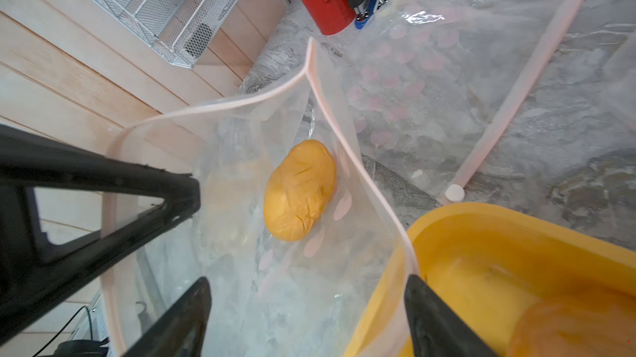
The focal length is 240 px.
Is the yellow tray at [500, 260] at a distance of less than 7 cm from the tips of the gripper fingers? Format: JSON -> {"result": false}
